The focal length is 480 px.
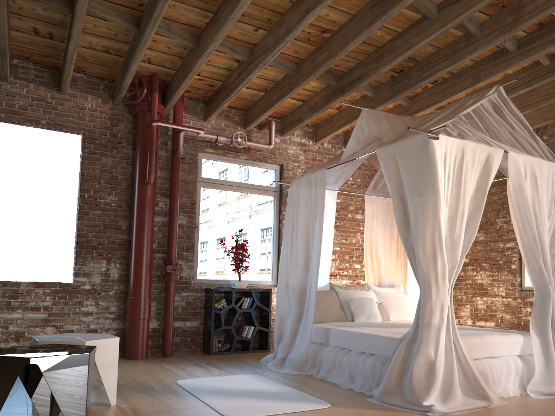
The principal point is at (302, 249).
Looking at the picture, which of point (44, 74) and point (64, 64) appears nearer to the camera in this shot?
point (64, 64)

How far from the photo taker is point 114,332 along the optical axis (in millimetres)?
5745

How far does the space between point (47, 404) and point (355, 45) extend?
3981 mm

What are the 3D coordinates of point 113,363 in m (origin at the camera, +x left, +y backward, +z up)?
(1.36, -3.46, -0.83)

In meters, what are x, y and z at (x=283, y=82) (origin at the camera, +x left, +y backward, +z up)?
(0.23, -5.81, 2.03)

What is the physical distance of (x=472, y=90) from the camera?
620 centimetres

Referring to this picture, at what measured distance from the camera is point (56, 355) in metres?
2.59

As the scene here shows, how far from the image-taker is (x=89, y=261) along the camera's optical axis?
565 centimetres

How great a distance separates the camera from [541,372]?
13.6 ft

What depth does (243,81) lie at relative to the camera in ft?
17.6

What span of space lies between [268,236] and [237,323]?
1.33 meters

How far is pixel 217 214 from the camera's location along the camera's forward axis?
659 cm

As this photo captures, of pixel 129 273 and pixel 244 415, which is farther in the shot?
pixel 129 273

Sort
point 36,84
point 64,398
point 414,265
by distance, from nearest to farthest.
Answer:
point 64,398 → point 414,265 → point 36,84

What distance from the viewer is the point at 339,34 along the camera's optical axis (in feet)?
15.7

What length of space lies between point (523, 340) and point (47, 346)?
3.84m

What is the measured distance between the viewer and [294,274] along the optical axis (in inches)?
207

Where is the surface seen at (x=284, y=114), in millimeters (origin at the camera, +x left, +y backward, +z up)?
(256, -6944, 1959)

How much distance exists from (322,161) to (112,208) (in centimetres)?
319

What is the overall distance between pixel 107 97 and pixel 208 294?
2750mm

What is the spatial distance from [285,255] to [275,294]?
62.0 inches

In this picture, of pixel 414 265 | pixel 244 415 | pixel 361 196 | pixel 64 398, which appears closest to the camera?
pixel 64 398

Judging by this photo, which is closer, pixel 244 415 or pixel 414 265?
pixel 244 415
